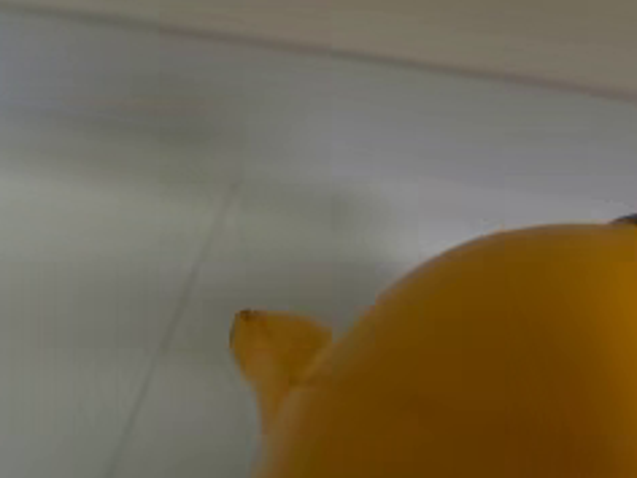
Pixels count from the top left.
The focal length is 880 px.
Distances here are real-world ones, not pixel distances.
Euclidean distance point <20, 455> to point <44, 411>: 1.1 cm.
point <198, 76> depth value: 27.9 cm.
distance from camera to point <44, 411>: 22.1 cm.
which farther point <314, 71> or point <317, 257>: Point <314, 71>.
